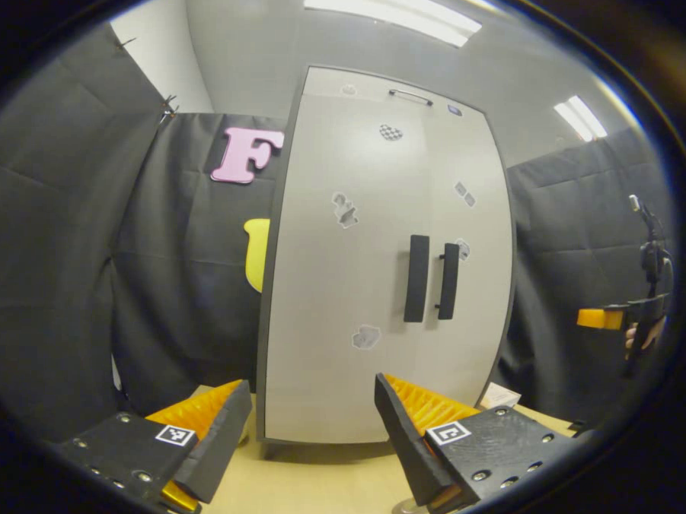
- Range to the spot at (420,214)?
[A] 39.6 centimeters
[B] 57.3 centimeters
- [A]
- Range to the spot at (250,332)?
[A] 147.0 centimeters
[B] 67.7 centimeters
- [B]
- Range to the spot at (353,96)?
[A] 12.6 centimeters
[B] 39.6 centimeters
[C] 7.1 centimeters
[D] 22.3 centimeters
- [B]
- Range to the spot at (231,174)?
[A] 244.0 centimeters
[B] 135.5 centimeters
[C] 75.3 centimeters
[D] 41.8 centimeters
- [C]
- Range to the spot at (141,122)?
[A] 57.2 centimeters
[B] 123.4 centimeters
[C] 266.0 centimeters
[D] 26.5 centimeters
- [A]
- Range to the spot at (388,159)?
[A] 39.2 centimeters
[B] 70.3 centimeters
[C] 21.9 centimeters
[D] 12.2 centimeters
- [A]
